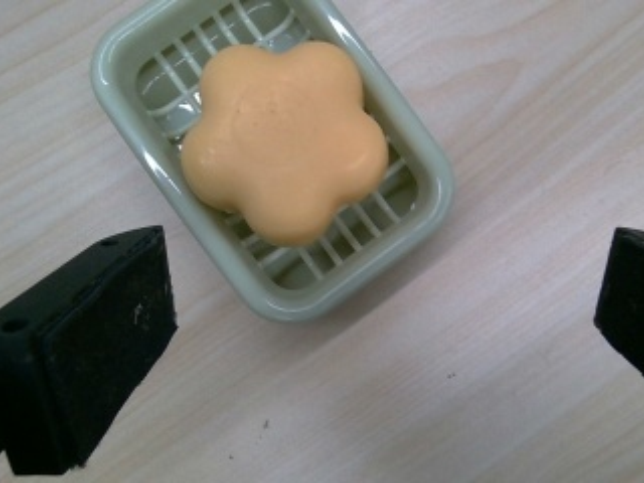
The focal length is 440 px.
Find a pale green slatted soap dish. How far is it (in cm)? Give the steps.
Position in the image: (425, 172)
Endpoints: (173, 204), (373, 56)
Size in the image = √((373 - 173)² + (204 - 56)²) = 249 px
Actual size ≈ 8.6 cm
Depth = focal length · actual size / size in the image = 440 · 8.6 / 249 = 15.2 cm
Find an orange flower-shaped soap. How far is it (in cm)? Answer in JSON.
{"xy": [286, 141], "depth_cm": 13.3}
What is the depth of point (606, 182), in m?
0.184
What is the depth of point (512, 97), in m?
0.184
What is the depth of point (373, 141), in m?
0.135
